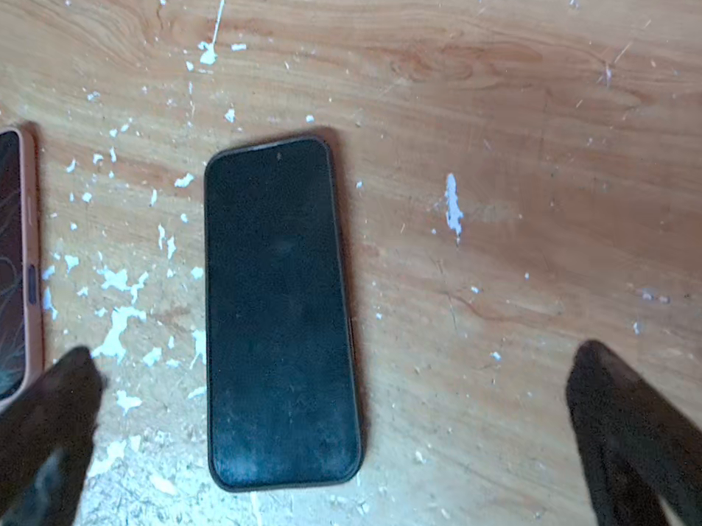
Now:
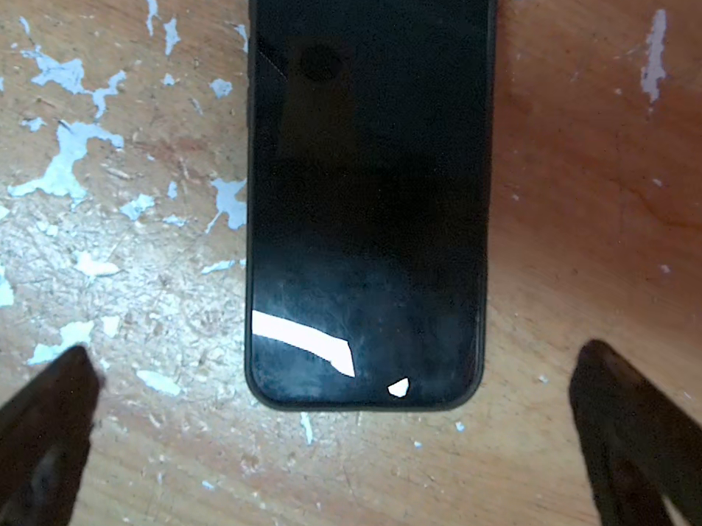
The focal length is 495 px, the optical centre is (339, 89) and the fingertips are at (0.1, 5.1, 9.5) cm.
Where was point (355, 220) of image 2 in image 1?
[270, 343]
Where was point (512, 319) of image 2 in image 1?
[390, 410]
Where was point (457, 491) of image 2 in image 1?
out of view
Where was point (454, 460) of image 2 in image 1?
out of view
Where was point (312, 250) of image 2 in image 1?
[244, 368]
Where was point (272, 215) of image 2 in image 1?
[220, 347]
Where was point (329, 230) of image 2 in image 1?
[254, 352]
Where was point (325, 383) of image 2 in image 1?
[259, 467]
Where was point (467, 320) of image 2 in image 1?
[347, 408]
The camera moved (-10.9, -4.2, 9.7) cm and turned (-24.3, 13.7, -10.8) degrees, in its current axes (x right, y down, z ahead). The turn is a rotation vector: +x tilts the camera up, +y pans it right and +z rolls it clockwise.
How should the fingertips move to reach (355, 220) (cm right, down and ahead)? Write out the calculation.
In image 1: (270, 343)
Lens distortion: small
Without the rotation = (270, 343) rotated by (24.3, -13.7, 10.8) degrees = (130, 96)
Parallax in x = 130 - 355 = -225 px
Pixels from centre = 130 - 339 = -209 px
Depth = (focal length * move right - pixels from centre * move ahead) / parallax = (495 * (-10.9) - (-209) * 9.7) / (-225) = (-5395.5 - (-2027.3)) / (-225) = -3368.2 / (-225) = 15.0 cm
Right of the camera: about 0.5 cm
Down from the camera: about 3.7 cm
Offset = (right, down, depth) - fingertips = (0.5, 3.7, 15.0) - (0.1, 5.1, 9.5) = (0.4, -1.4, 5.5) cm
Between the fingers? no
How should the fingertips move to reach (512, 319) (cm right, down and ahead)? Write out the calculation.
In image 1: (390, 410)
Lens distortion: small
Without the rotation = (390, 410) rotated by (24.3, -13.7, 10.8) degrees = (237, 160)
Parallax in x = 237 - 512 = -275 px
Pixels from centre = 237 - 339 = -102 px
Depth = (focal length * move right - pixels from centre * move ahead) / parallax = (495 * (-10.9) - (-102) * 9.7) / (-275) = (-5395.5 - (-989.4)) / (-275) = -4406.1 / (-275) = 16.0 cm
Right of the camera: about 5.6 cm
Down from the camera: about 6.9 cm
Offset = (right, down, depth) - fingertips = (5.6, 6.9, 16.0) - (0.1, 5.1, 9.5) = (5.5, 1.8, 6.5) cm
Between the fingers? no
